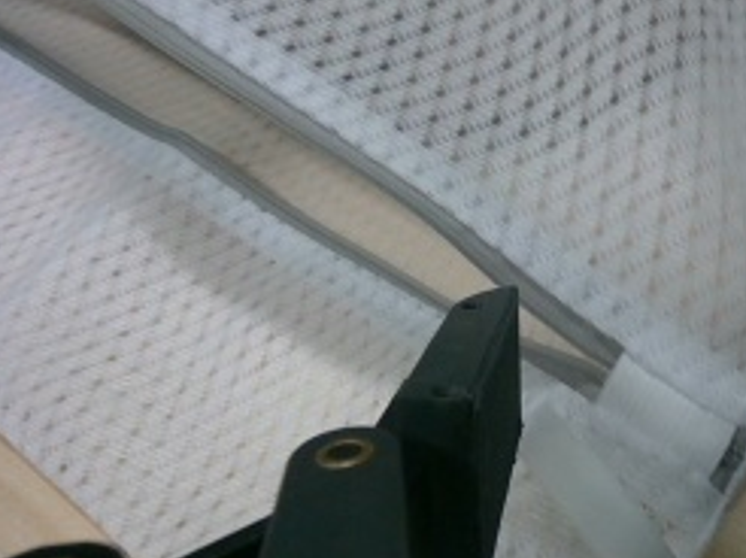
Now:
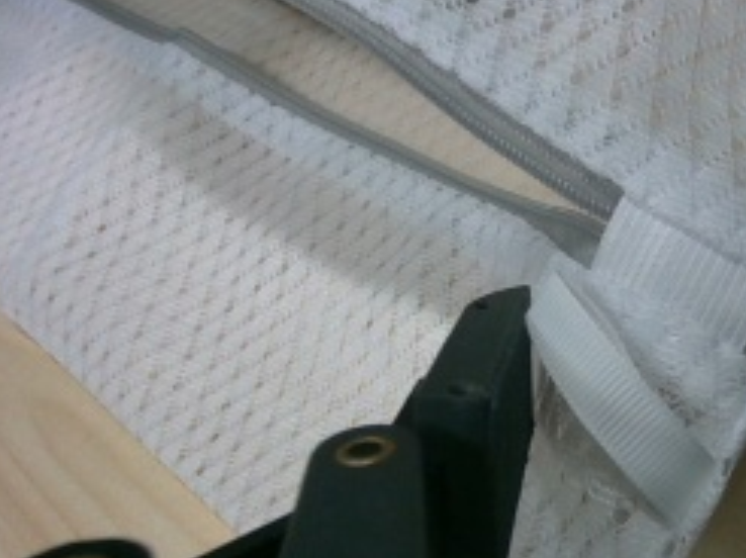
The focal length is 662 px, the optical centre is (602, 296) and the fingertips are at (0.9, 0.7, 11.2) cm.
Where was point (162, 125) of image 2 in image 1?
[153, 219]
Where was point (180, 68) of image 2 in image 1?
[177, 169]
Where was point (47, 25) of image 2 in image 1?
[7, 92]
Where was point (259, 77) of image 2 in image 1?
[246, 180]
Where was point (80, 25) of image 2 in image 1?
[47, 98]
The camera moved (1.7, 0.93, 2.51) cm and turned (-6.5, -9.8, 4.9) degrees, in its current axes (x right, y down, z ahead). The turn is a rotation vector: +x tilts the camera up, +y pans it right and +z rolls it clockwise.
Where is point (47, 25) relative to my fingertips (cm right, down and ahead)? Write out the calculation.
Same point in image 1: (7, 92)
Lens distortion: small
With the camera's turn undone = (7, 92) rotated by (6.5, 9.8, -4.9) degrees = (154, 82)
Shift in x = 154 - 47 = 107 px
Pixels from centre = 154 - 602 = -448 px
Depth = (focal length × move right - pixels from centre × move ahead) / shift = (662 × 1.7 - (-448) × 2.51) / 107 = (1125.4 - (-1124.48)) / 107 = 2249.88 / 107 = 21.0 cm
Right of the camera ≈ -17.8 cm
Down from the camera ≈ -8.7 cm
From the fingertips = (right, down, depth) - fingertips = (-17.8, -8.7, 21.0) - (0.9, 0.7, 11.2) = (-18.7, -9.4, 9.8) cm
Between the fingers? no
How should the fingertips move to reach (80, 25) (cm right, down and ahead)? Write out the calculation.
Same point in image 1: (47, 98)
Lens distortion: small
With the camera's turn undone = (47, 98) rotated by (6.5, 9.8, -4.9) degrees = (186, 82)
Shift in x = 186 - 80 = 106 px
Pixels from centre = 186 - 602 = -416 px
Depth = (focal length × move right - pixels from centre × move ahead) / shift = (662 × 1.7 - (-416) × 2.51) / 106 = (1125.4 - (-1044.16)) / 106 = 2169.56 / 106 = 20.5 cm
Right of the camera ≈ -16.4 cm
Down from the camera ≈ -8.5 cm
From the fingertips = (right, down, depth) - fingertips = (-16.4, -8.5, 20.5) - (0.9, 0.7, 11.2) = (-17.3, -9.2, 9.3) cm
Between the fingers? no
